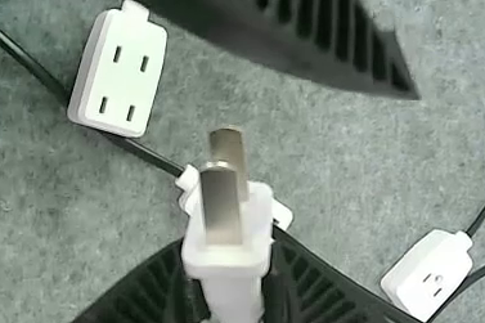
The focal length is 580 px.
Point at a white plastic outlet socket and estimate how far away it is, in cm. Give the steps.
Position in the image: (120, 68)
Endpoints: (83, 56), (160, 77)
Apparent size = √((160 - 83)² + (77 - 56)²) = 80 px
True size ≈ 3.2 cm
Distance = focal length · true size / apparent size = 580 · 3.2 / 80 = 23.2 cm
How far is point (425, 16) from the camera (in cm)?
32.6
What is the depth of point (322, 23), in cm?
7.8
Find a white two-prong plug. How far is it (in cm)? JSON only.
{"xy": [224, 219], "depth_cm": 10.7}
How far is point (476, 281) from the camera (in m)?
0.368
